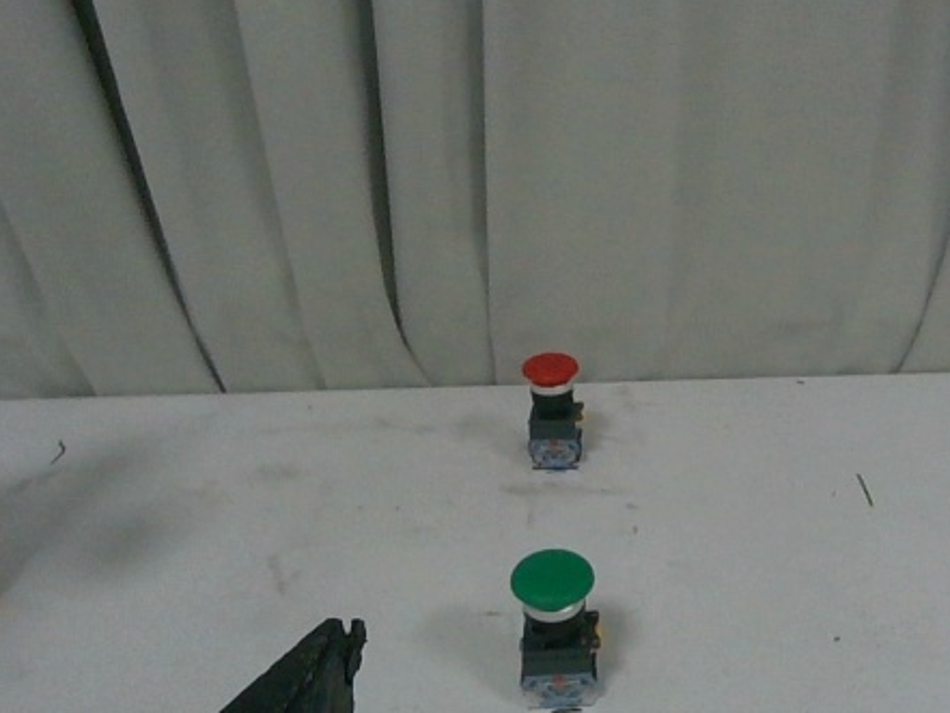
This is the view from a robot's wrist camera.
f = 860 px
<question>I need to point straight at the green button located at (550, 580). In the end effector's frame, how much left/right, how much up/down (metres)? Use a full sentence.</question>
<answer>The alignment correction needed for the green button located at (550, 580) in the gripper's frame is 0.032 m left and 0.184 m down.</answer>
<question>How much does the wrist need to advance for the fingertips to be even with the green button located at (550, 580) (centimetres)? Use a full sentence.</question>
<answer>Moving straight along its axis, the tool tip reaches the level of the green button located at (550, 580) after 22.7 cm.</answer>
